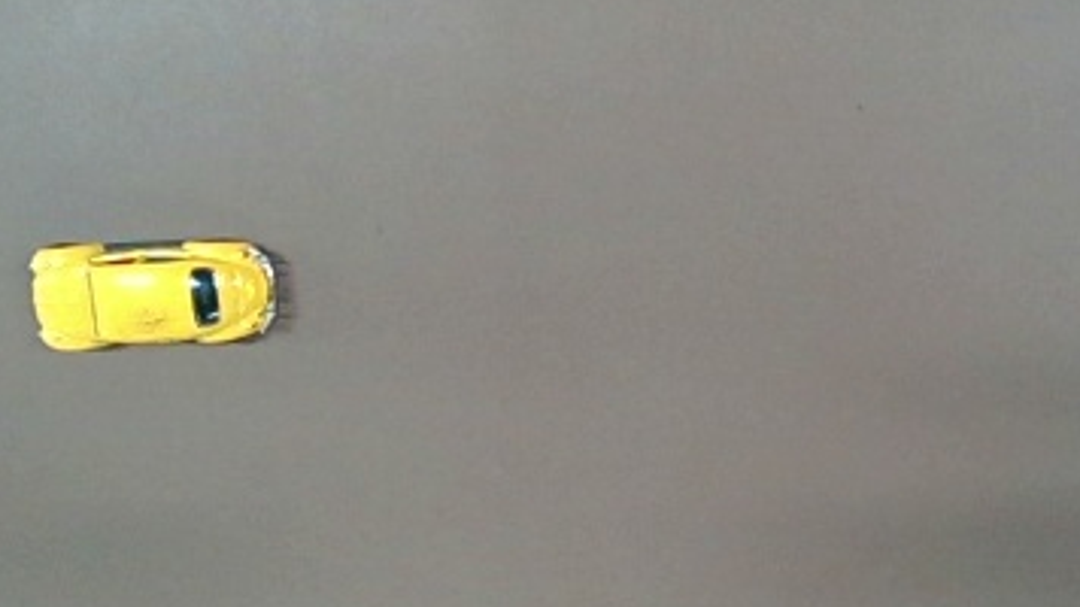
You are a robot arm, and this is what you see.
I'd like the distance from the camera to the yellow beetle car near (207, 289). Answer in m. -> 0.510 meters
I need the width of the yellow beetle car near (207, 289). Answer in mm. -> 45 millimeters
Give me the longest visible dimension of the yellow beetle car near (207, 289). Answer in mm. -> 105 millimeters
